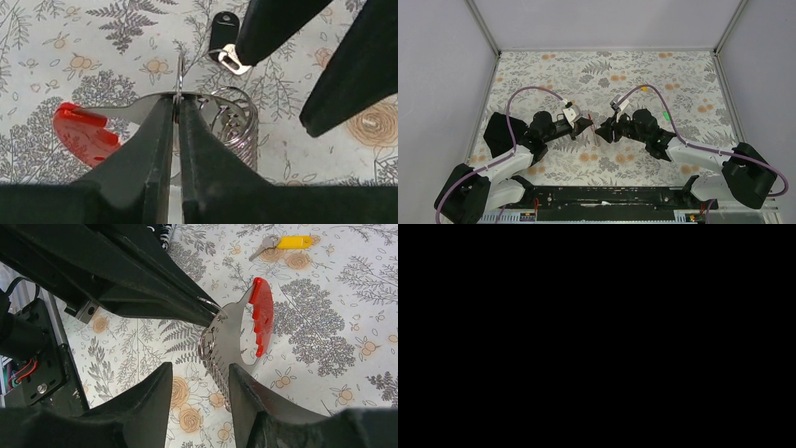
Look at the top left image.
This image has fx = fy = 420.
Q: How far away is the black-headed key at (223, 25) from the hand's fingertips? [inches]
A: 8 inches.
